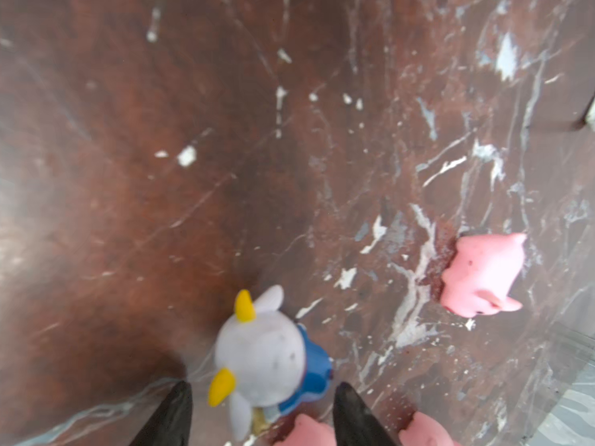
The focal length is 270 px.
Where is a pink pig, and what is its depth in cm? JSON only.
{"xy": [480, 274], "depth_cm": 14.1}
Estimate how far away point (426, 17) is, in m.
0.100
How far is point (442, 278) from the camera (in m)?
0.158
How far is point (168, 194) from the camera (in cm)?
7.6
